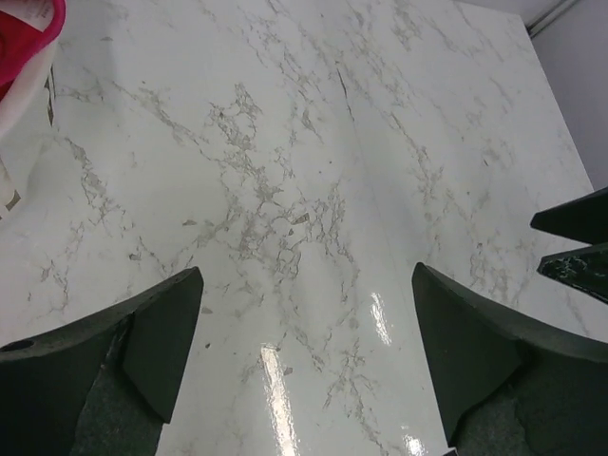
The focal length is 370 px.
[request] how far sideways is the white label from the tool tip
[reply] 15.8 cm to the left
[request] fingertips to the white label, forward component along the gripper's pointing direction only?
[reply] 15.3 cm
